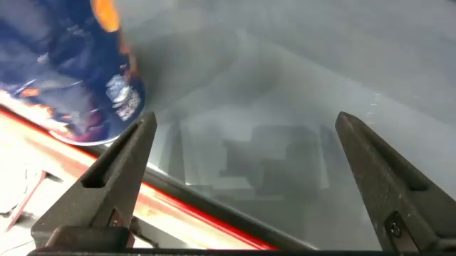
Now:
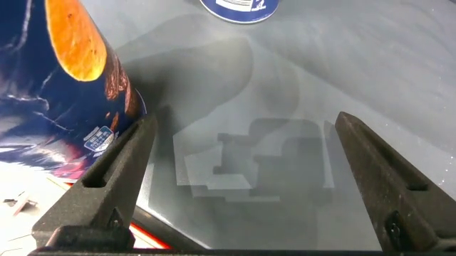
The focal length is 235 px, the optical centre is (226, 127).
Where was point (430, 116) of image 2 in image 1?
[386, 73]
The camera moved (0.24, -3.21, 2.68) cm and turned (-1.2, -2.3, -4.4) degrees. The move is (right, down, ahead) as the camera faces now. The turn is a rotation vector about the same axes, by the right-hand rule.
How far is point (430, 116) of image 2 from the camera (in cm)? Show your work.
Match in image 1: (386, 73)
Lens distortion: small
With the camera's turn undone = (386, 73) rotated by (1.2, 2.3, 4.4) degrees = (405, 79)
Shift in y = 79 - 116 = -37 px
Pixels from centre = 79 - 127 = -48 px
Depth = (focal length · move down - pixels from centre · move ahead) / shift = (235 · (-3.21) - (-48) · 2.68) / (-37) = (-754.35 - (-128.64)) / (-37) = -625.71 / (-37) = 16.9 cm
